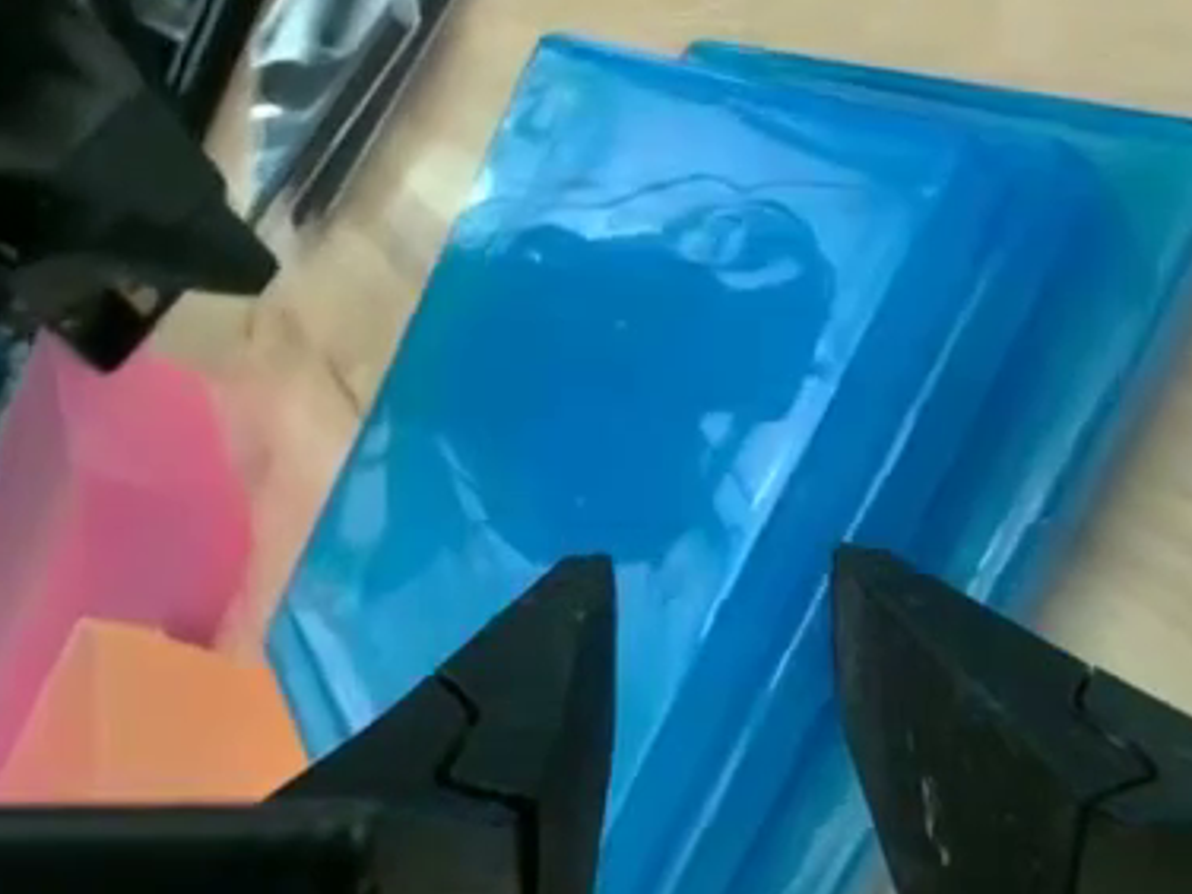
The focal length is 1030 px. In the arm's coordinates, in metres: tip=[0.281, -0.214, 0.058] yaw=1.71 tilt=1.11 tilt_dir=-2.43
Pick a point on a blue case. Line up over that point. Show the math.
Blue case: at (749, 261)
Where the gripper would land: (1027, 678)
Error right in the image ~ -0.012 m
Error up in the image ~ 0.060 m
Image right, in the arm's axes = (cos(yaw), sin(yaw)) = (cos(1.71), sin(1.71)) = (-0.139, 0.990)
Image up, in the arm's axes = (-sin(yaw), cos(yaw)) = (-0.990, -0.139)
Move = error right * image right + error up * image up = -0.012 * (-0.139, 0.990) + 0.060 * (-0.990, -0.139) = (-0.058, -0.020) m
New position = tip + move = (0.281, -0.214) + (-0.058, -0.020) = (0.223, -0.234) m
Length of the move = sqrt((-0.058)**2 + (-0.020)**2) = 0.061 m
Lined up to begin with (within 0.02 m)? 0.061 >= 0.02, so no
